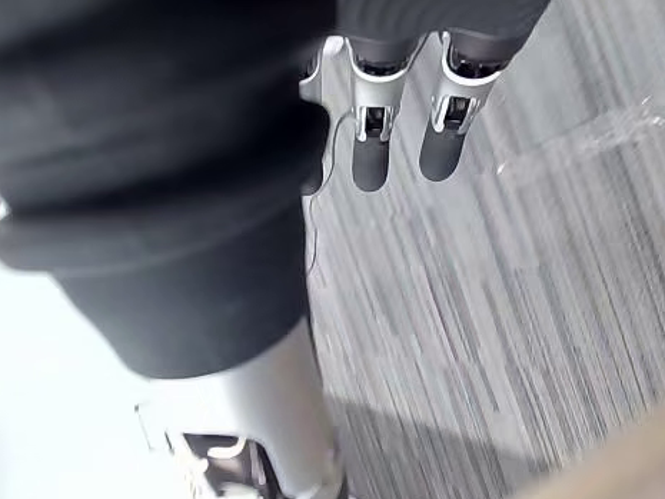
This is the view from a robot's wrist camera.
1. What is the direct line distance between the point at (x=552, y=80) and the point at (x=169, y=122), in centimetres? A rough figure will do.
~90 cm
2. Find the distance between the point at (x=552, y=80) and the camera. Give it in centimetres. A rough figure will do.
I'd say 80 cm.
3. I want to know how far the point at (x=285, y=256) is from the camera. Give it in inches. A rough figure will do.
Maybe 2 in.
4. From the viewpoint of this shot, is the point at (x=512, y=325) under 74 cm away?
No
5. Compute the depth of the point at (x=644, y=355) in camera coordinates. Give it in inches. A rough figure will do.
About 30 in from the camera.
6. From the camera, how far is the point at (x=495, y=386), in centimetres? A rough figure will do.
The depth is 110 cm.
